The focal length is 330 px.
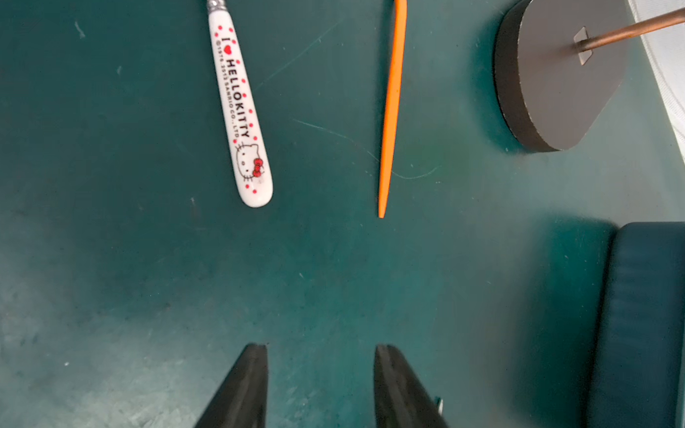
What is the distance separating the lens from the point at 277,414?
165 mm

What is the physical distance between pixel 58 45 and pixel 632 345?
437 millimetres

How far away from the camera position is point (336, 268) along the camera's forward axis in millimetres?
180

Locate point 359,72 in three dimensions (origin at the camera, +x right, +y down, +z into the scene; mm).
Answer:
(9, -76, 182)

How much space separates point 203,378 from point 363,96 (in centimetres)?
15.2

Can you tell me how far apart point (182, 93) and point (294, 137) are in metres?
0.054

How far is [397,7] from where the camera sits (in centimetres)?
19.3

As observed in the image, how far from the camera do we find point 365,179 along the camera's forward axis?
18.8cm

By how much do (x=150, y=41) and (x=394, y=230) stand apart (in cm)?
15.2

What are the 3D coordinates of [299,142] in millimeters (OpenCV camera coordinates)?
(-22, -34, 165)

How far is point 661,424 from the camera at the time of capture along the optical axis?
0.282 m

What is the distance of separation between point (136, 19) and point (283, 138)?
0.076m

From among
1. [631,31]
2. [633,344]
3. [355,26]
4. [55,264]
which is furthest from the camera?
[633,344]

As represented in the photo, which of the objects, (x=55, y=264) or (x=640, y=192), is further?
(x=640, y=192)

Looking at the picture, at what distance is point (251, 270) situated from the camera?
15.5 centimetres

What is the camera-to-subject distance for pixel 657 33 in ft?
1.348

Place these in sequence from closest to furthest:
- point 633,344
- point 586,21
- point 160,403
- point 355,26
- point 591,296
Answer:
1. point 160,403
2. point 355,26
3. point 586,21
4. point 633,344
5. point 591,296

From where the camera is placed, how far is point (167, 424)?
13.9cm

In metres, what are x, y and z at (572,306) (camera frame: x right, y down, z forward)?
(0.203, 0.075, 0.317)

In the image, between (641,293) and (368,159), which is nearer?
(368,159)

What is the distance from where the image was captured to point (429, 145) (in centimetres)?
21.4

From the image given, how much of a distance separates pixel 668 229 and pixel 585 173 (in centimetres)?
8.6
